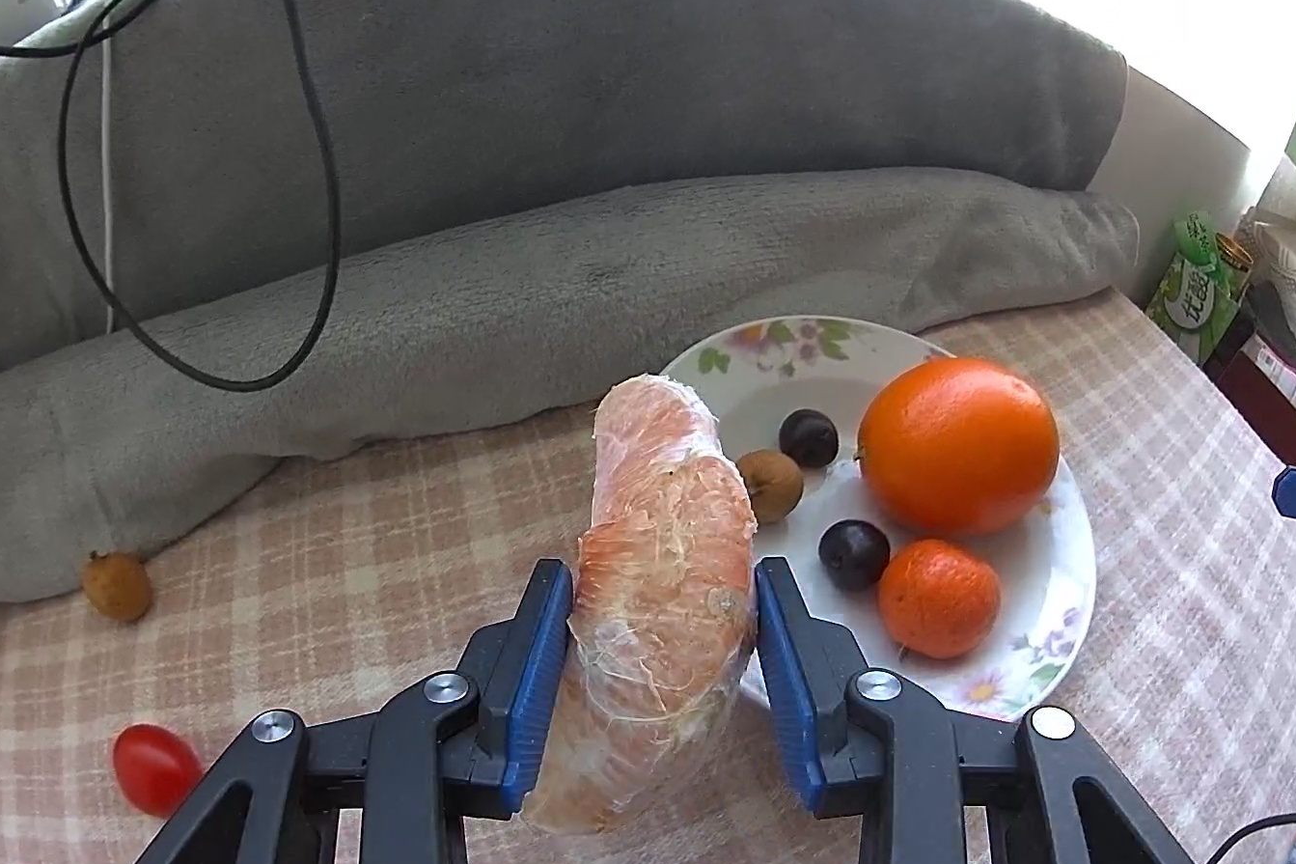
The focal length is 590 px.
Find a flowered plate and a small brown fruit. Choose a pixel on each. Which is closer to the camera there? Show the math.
Flowered plate: pixel (761, 370), depth ≈ 23.6 cm
Small brown fruit: pixel (772, 479), depth ≈ 19.5 cm
Depths: 19.5 < 23.6
Closer to the camera: small brown fruit
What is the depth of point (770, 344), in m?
0.24
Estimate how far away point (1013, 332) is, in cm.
32.2
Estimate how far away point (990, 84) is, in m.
0.26
